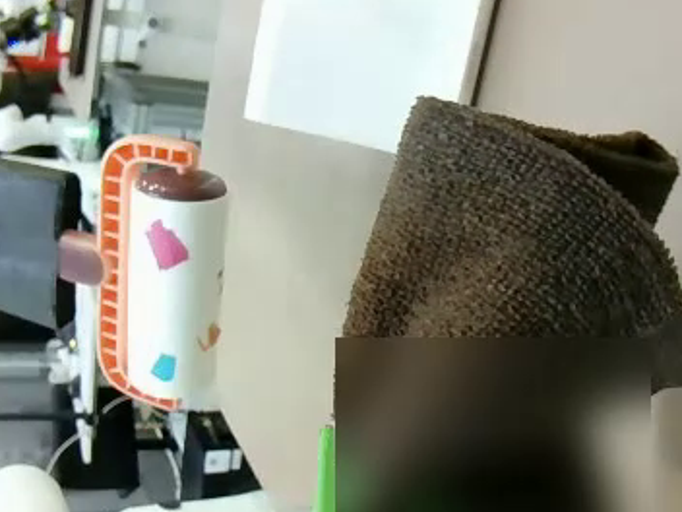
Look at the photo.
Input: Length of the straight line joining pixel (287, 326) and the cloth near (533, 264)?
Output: around 0.439 m
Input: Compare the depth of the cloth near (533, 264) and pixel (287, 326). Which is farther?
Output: pixel (287, 326)
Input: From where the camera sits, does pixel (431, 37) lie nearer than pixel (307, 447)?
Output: yes
